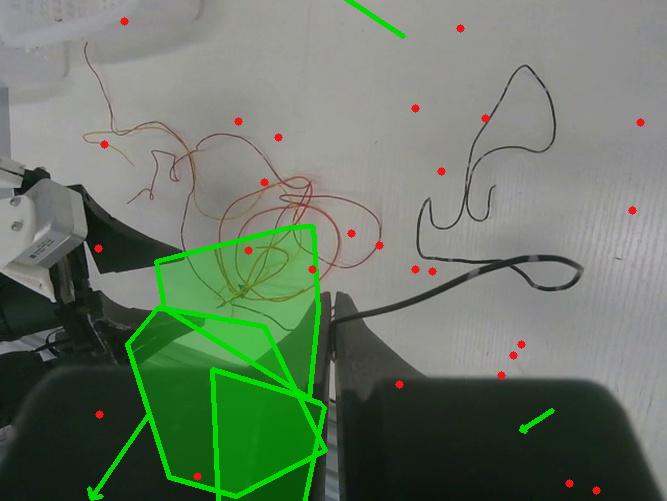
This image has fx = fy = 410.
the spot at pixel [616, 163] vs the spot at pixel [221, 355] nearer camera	the spot at pixel [616, 163]
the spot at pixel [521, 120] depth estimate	31.9 centimetres
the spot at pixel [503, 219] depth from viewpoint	33.3 centimetres
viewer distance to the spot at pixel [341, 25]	38.3 centimetres
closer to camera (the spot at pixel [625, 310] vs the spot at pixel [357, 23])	the spot at pixel [625, 310]
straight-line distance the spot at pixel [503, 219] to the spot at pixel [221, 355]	36.1 centimetres
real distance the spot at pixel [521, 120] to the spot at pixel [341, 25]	19.1 centimetres
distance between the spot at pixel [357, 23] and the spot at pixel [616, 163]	25.1 centimetres
